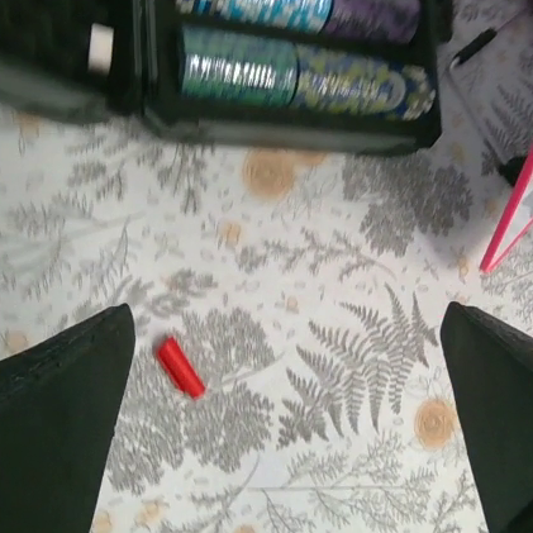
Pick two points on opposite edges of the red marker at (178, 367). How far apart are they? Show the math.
Physical size ≈ 4.1 cm
Endpoints: (163, 343), (197, 398)
Apparent size = √((197 − 163)² + (398 − 343)²) = 65 px
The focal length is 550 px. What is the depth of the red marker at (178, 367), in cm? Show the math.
Distance = focal length × physical size ÷ apparent size = 550 × 4.1 ÷ 65 = 34.7 cm
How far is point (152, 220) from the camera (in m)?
0.345
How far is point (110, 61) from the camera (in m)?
0.293
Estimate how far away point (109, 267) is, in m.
0.331
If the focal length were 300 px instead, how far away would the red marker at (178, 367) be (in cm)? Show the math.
Distance = focal length × physical size ÷ apparent size = 300 × 4.1 ÷ 65 = 18.9 cm
